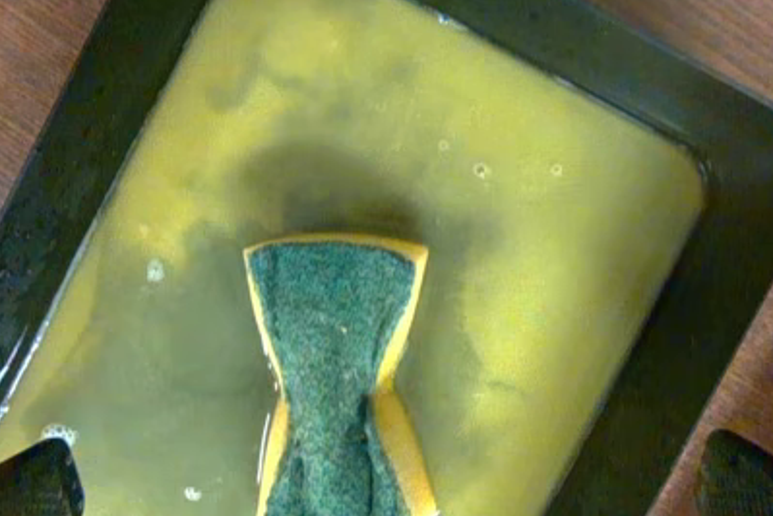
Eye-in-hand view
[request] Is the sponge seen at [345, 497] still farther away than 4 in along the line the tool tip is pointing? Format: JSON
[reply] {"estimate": false}
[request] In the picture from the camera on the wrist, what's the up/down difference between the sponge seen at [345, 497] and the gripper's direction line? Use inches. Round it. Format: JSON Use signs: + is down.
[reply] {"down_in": 3}
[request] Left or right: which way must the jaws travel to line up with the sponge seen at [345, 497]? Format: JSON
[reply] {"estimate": "left"}
